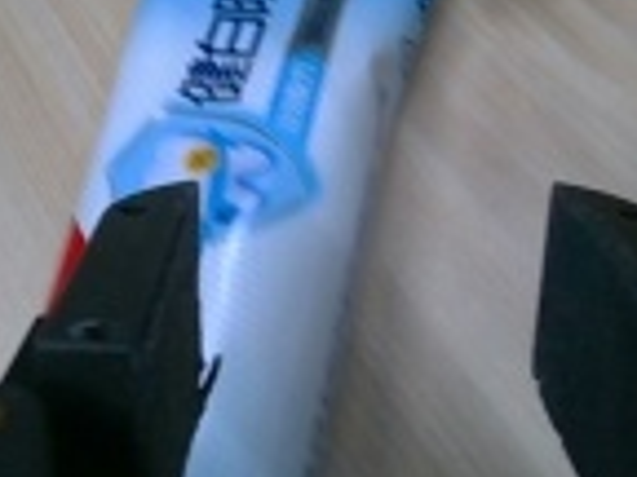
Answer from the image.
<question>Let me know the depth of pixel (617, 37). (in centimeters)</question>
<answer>17.4</answer>
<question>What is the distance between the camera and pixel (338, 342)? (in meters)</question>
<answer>0.152</answer>
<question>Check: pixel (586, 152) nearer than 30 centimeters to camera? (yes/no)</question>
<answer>yes</answer>
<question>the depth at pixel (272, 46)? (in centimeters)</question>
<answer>16.0</answer>
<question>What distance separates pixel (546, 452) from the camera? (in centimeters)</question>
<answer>14.6</answer>
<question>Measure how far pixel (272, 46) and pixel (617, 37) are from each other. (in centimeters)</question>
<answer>6.3</answer>
